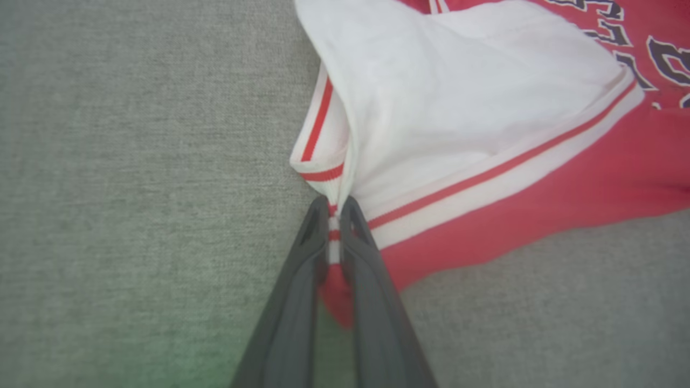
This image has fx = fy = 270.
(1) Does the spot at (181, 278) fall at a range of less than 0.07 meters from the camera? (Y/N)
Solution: N.
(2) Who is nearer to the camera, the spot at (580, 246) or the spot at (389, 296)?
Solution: The spot at (389, 296).
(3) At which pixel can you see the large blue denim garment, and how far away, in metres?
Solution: Not in the image.
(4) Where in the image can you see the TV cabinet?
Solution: TV cabinet not found.
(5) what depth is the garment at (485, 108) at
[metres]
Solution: 0.115 meters.
